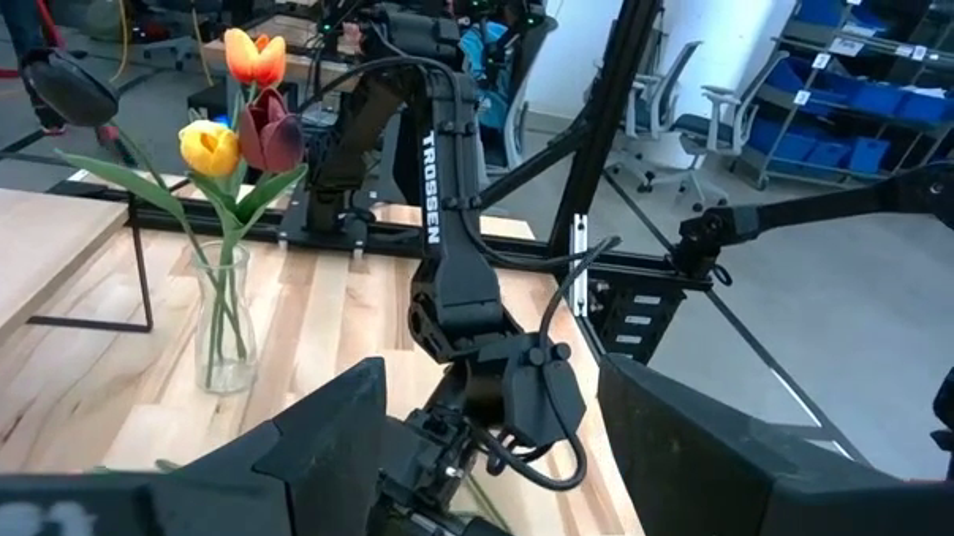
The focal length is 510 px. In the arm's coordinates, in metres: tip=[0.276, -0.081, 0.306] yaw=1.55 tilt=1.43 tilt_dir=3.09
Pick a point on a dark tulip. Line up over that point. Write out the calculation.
Dark tulip: at (76, 94)
Going straight down, the gripper lands: below the picture
Offset right in the picture ≈ -0.219 m
Offset up in the picture ≈ 0.208 m
Picture right, in the arm's axes = (cos(yaw), sin(yaw)) = (cos(1.55), sin(1.55)) = (0.021, 1.000)
Picture up, in the arm's axes = (-sin(yaw), cos(yaw)) = (-1.000, 0.021)
Move = offset right * picture right + offset up * picture up = -0.219 * (0.021, 1.000) + 0.208 * (-1.000, 0.021) = (-0.213, -0.215) m
Goal = tip + move = (0.276, -0.081) + (-0.213, -0.215) = (0.063, -0.296) m
Length of the move = sqrt((-0.213)^2 + (-0.215)^2) = 0.303 m
Lined up already (within 0.02 m)? 0.303 >= 0.02, so no
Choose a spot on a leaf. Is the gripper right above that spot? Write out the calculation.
Leaf: at (111, 173)
Going straight down, the gripper lands: below the picture
Offset right in the picture ≈ -0.224 m
Offset up in the picture ≈ 0.239 m
Picture right, in the arm's axes = (cos(yaw), sin(yaw)) = (cos(1.55), sin(1.55)) = (0.021, 1.000)
Picture up, in the arm's axes = (-sin(yaw), cos(yaw)) = (-1.000, 0.021)
Move = offset right * picture right + offset up * picture up = -0.224 * (0.021, 1.000) + 0.239 * (-1.000, 0.021) = (-0.244, -0.219) m
Goal = tip + move = (0.276, -0.081) + (-0.244, -0.219) = (0.032, -0.300) m
Length of the move = sqrt((-0.244)^2 + (-0.219)^2) = 0.328 m
Lined up (within 0.02 m)? 0.328 >= 0.02, so no
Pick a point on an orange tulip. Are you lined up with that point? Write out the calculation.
Orange tulip: at (255, 57)
Going straight down, the gripper lands: below the picture
Offset right in the picture ≈ -0.176 m
Offset up in the picture ≈ 0.365 m
Picture right, in the arm's axes = (cos(yaw), sin(yaw)) = (cos(1.55), sin(1.55)) = (0.021, 1.000)
Picture up, in the arm's axes = (-sin(yaw), cos(yaw)) = (-1.000, 0.021)
Move = offset right * picture right + offset up * picture up = -0.176 * (0.021, 1.000) + 0.365 * (-1.000, 0.021) = (-0.369, -0.168) m
Goal = tip + move = (0.276, -0.081) + (-0.369, -0.168) = (-0.093, -0.249) m
Length of the move = sqrt((-0.369)^2 + (-0.168)^2) = 0.405 m
Lined up (within 0.02 m)? 0.405 >= 0.02, so no
